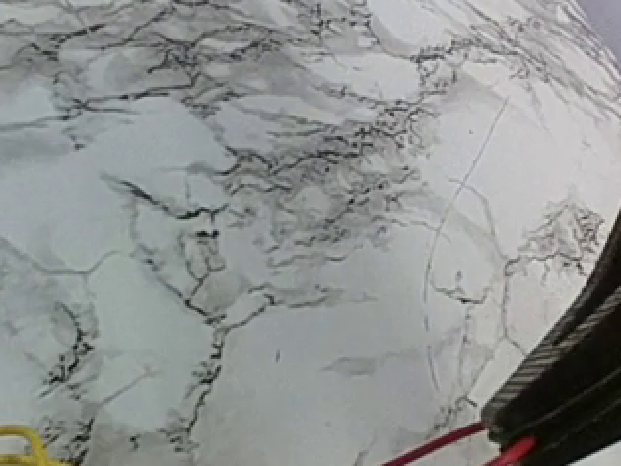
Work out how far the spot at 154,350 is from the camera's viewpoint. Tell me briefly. Roughly 5.8 inches from the viewpoint.
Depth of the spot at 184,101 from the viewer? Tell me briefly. Approximately 7.7 inches.
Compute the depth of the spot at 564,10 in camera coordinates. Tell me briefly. About 22.5 inches from the camera.
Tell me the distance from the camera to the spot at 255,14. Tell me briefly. It's about 9.6 inches away.
